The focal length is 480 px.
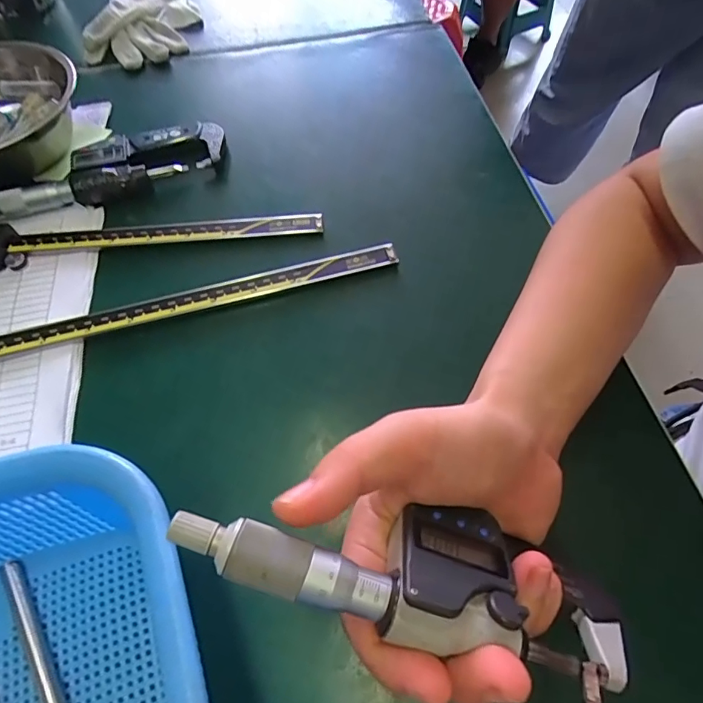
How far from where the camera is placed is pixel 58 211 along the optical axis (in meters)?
0.349

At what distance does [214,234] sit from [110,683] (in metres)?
0.252

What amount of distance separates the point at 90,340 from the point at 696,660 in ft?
1.323

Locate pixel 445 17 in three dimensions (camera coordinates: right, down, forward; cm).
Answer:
(19.5, -68.4, 96.2)

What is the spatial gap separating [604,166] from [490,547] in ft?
4.146

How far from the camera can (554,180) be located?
1.217 meters

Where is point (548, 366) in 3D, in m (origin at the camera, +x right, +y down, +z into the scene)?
(0.089, 0.007, 0.212)

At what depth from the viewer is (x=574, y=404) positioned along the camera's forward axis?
216 mm

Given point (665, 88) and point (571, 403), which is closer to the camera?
point (571, 403)

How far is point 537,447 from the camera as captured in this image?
0.639 ft

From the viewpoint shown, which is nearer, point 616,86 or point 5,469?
point 5,469

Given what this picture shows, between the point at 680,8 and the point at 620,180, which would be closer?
the point at 620,180

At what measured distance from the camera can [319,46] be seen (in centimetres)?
43.8

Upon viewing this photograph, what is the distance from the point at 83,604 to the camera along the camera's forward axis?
0.232 m

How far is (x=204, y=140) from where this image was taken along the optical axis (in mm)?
370

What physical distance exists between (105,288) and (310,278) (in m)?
0.134

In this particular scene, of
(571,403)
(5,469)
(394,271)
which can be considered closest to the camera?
(5,469)

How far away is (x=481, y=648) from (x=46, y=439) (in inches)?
9.71

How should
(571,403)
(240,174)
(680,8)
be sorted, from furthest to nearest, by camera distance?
(680,8) > (240,174) > (571,403)

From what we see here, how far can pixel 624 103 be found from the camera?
0.893 m

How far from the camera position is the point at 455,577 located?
0.158 metres

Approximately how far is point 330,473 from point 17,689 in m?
0.181

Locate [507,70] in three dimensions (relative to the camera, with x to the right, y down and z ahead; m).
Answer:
(0.522, -0.937, 1.558)
